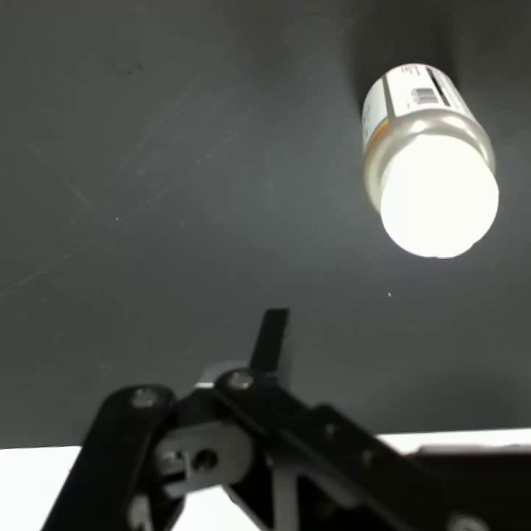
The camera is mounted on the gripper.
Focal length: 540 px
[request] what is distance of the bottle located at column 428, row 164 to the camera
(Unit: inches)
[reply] That's 7.2 inches.
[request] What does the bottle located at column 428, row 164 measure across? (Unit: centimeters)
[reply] The bottle located at column 428, row 164: about 4.7 centimeters.
